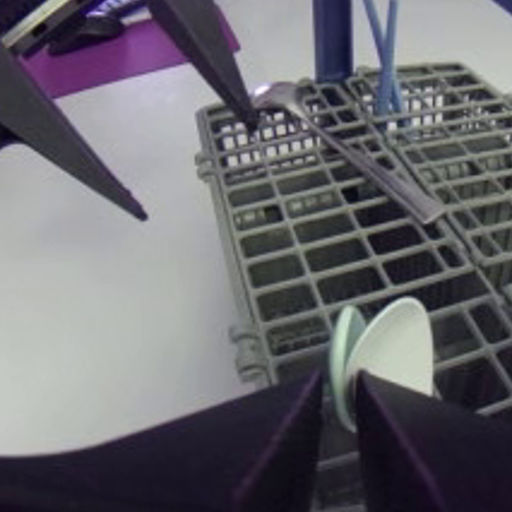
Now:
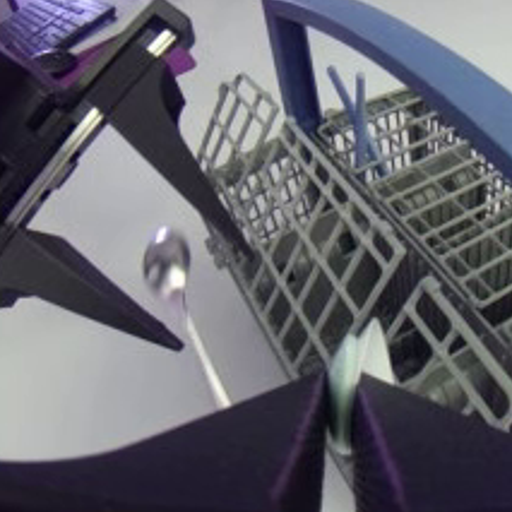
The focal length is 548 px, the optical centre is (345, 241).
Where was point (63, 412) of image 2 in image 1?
[17, 342]
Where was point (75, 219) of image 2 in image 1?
hidden
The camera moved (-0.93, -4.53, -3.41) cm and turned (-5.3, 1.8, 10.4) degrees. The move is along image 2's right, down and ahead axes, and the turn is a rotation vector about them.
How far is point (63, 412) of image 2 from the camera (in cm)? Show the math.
Match in image 1: (17, 342)
Lens distortion: too large to triangulate
Depth by eye ≈ 33.7 cm
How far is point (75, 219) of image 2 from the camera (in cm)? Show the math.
Match in image 1: hidden, so can't triangulate
Depth by eye ≈ 48.0 cm
